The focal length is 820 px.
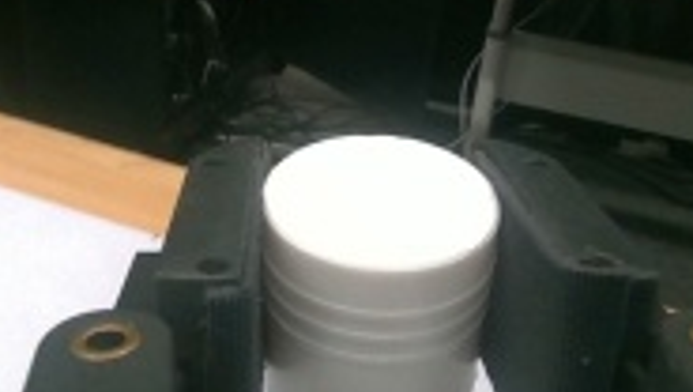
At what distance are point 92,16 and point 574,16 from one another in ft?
3.44

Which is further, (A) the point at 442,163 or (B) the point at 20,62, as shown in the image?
(B) the point at 20,62

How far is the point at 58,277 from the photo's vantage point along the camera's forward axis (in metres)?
0.36

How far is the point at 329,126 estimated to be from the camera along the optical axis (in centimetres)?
197.2

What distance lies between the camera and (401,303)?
0.268 ft

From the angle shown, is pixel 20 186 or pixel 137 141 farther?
pixel 137 141

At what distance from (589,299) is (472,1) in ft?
5.69

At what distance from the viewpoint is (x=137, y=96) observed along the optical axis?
1537 millimetres

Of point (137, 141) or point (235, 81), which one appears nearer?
point (137, 141)

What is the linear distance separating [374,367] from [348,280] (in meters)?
0.01

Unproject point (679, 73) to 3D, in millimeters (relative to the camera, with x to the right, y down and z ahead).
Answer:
(624, -233, 1580)

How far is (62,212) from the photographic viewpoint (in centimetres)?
40.2

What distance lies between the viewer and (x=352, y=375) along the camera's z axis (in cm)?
8.7

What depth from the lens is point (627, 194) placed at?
1901 mm

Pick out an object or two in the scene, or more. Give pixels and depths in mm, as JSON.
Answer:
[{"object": "glue stick", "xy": [374, 363], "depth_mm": 85}]

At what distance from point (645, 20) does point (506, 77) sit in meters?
0.39

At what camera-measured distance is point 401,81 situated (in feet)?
6.06

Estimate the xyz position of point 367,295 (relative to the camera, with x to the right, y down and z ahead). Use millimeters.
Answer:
(2, 10, 81)
